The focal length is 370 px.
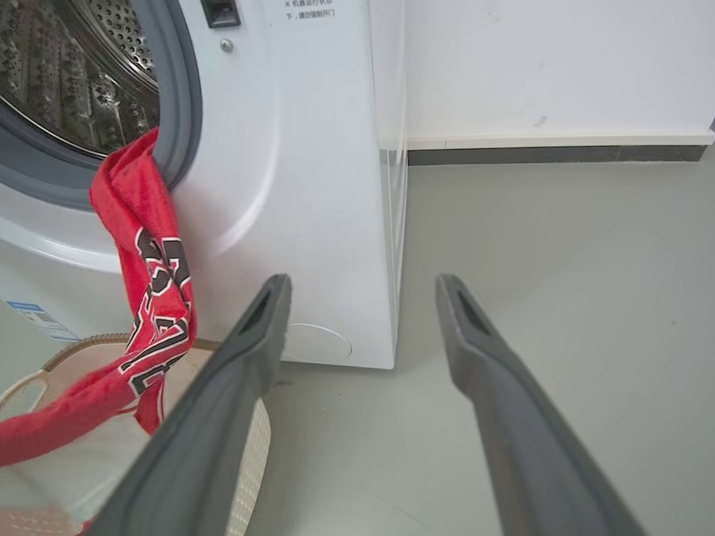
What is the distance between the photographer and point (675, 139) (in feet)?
2.559

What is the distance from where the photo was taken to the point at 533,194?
2.653 feet

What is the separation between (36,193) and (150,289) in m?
0.197

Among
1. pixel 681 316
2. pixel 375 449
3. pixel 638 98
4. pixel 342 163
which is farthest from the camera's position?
pixel 638 98

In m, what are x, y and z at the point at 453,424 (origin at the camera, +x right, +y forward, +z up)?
(0.130, 0.497, -0.213)

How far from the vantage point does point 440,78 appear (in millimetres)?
780

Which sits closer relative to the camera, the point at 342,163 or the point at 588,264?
the point at 342,163

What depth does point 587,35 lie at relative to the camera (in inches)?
26.58

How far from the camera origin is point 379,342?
48.2 centimetres

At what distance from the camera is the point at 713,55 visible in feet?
2.167

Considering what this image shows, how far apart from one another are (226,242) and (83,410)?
19.1 cm

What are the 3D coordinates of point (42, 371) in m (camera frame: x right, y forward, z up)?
(-0.396, 0.446, -0.131)

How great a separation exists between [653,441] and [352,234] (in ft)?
1.537

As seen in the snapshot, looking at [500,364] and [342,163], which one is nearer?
[500,364]

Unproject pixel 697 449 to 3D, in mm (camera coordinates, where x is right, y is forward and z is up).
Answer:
(423, 436, -226)

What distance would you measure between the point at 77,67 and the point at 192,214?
0.457 m

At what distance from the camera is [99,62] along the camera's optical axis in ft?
2.038

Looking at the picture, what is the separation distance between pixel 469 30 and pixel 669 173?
55.3 cm

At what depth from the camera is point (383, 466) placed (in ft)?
1.550

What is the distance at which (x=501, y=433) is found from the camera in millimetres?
69

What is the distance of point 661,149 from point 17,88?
3.873 ft

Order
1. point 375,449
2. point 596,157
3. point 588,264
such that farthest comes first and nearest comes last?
1. point 596,157
2. point 588,264
3. point 375,449

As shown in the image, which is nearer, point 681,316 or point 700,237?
point 681,316
